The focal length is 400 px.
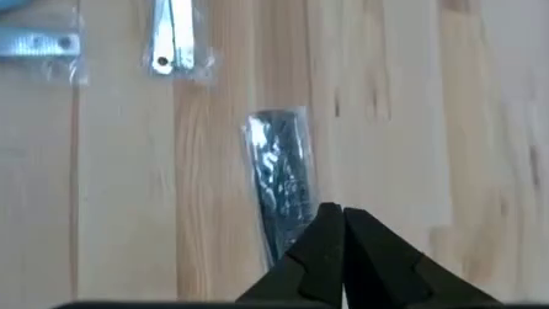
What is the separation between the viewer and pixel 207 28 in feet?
0.717

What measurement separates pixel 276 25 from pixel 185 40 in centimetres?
5.3

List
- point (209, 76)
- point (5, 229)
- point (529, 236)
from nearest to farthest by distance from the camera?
1. point (5, 229)
2. point (209, 76)
3. point (529, 236)

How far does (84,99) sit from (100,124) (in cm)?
1.4

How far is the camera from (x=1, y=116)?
187 mm

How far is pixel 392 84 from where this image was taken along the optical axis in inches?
9.90

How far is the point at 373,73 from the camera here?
24.8cm

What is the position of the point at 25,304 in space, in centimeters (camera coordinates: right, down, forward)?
(-10.9, 6.6, 18.2)

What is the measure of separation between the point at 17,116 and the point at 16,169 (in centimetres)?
2.4

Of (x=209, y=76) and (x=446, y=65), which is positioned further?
(x=446, y=65)

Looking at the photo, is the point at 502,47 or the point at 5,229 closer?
the point at 5,229

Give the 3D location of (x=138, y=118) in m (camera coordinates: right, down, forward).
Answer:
(-0.067, -0.018, 0.204)

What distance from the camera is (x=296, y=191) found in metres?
0.224

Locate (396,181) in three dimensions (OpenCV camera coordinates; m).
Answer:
(0.077, 0.017, 0.246)

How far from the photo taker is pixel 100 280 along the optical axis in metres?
0.192

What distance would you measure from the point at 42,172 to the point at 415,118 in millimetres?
211

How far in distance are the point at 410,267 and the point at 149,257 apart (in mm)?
159

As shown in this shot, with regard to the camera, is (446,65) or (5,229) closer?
(5,229)

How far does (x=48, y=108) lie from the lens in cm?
19.2

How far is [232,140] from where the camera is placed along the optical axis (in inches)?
8.54

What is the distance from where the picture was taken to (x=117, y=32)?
0.672 ft

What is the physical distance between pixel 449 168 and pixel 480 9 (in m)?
0.123

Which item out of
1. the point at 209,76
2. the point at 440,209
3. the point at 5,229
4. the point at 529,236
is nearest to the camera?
the point at 5,229
